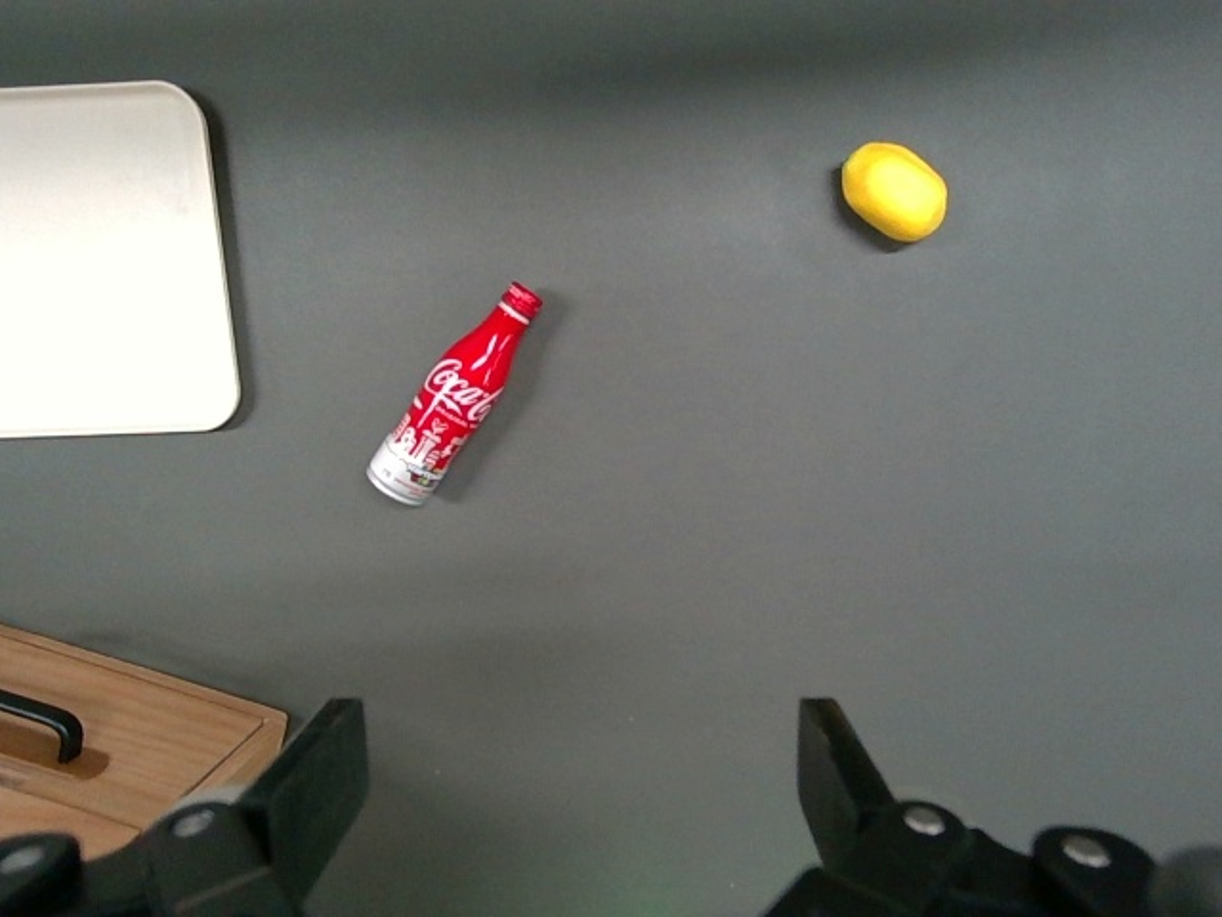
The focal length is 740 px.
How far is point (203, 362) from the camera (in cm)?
60.2
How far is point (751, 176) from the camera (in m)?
0.569
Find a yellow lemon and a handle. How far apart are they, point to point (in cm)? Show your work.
Yellow lemon: pixel (892, 190), depth ≈ 53.0 cm
Handle: pixel (48, 717), depth ≈ 52.6 cm
Offset across the image ≈ 71.9 cm
Depth offset = 53.0 − 52.6 = 0.4 cm
Total distance = √(offset across the image² + depth offset²) = √(71.9² + 0.4²) = 71.9 cm
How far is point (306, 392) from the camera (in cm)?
60.6
